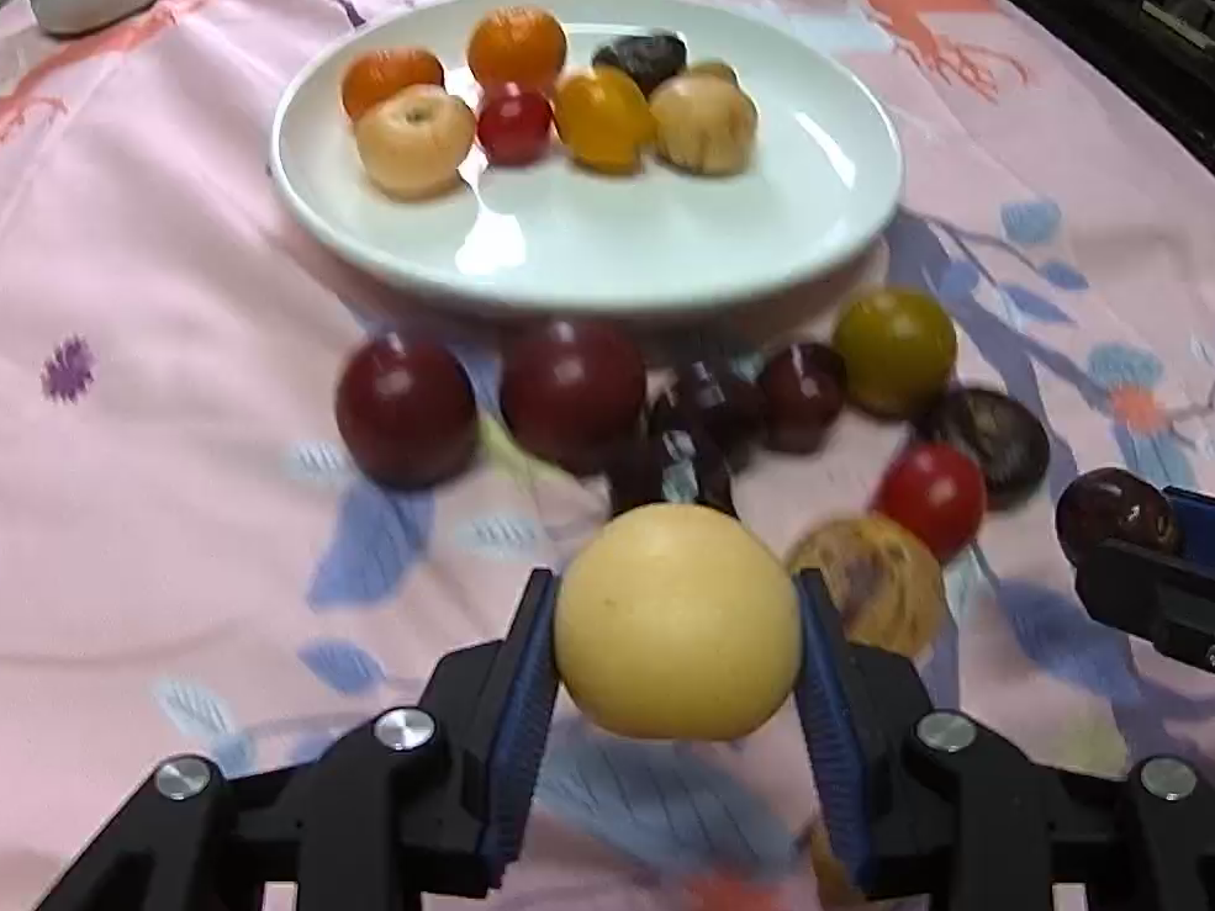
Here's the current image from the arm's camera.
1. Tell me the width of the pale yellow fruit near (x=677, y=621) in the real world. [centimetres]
3.5 cm.
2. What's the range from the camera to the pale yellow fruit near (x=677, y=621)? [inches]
3.9 in.
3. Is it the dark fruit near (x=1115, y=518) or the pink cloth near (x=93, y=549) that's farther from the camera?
The pink cloth.
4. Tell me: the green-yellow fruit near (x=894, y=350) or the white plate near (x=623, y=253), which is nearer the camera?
The green-yellow fruit.
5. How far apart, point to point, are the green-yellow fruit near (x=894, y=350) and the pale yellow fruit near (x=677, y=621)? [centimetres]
14.4 cm.
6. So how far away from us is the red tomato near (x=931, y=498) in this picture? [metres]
0.191 m.
